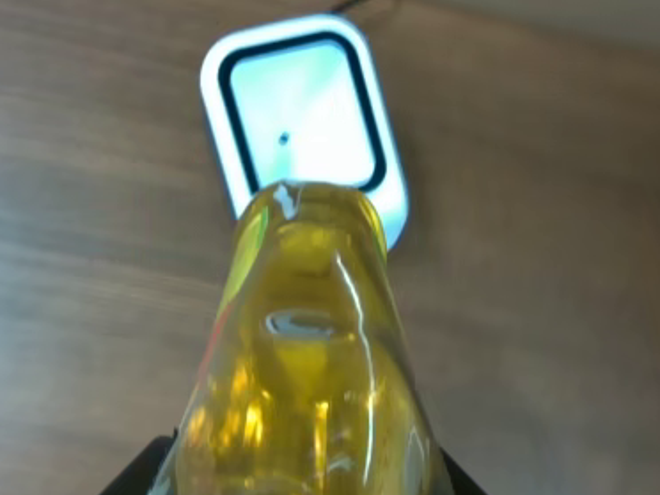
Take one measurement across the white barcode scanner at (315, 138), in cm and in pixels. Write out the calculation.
Actual span ~ 9.1 cm
Edge pixels: (218, 163), (388, 120)
Span in pixels = sqrt((388 - 218)**2 + (163 - 120)**2) = 175 px
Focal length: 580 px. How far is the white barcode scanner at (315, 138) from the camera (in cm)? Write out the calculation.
Depth = focal length * actual span / span in pixels = 580 * 9.1 / 175 = 30.2 cm
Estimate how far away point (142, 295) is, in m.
0.328
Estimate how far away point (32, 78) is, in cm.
35.6
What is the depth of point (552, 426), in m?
0.340
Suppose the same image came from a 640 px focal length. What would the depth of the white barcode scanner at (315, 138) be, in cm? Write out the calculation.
Depth = focal length * actual span / span in pixels = 640 * 9.1 / 175 = 33.3 cm
